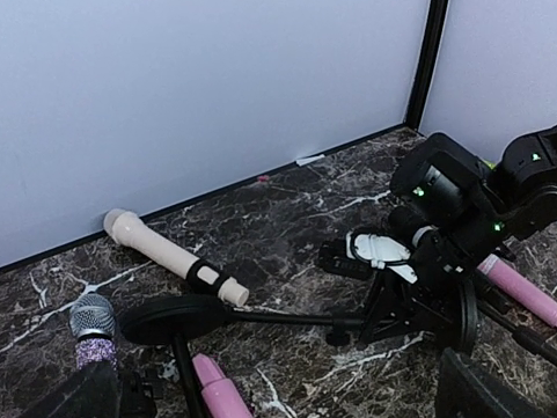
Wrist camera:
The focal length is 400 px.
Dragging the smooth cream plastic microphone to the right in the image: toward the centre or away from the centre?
toward the centre
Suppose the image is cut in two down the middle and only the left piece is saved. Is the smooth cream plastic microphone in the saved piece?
yes
